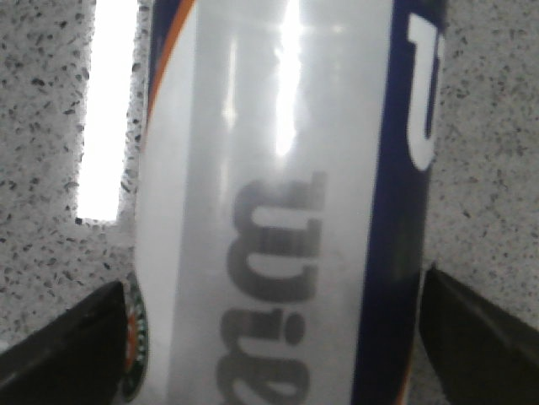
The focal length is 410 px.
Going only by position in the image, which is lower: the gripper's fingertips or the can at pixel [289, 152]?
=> the gripper's fingertips
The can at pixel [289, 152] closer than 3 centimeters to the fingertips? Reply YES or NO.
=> NO
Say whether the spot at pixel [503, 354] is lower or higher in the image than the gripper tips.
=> lower
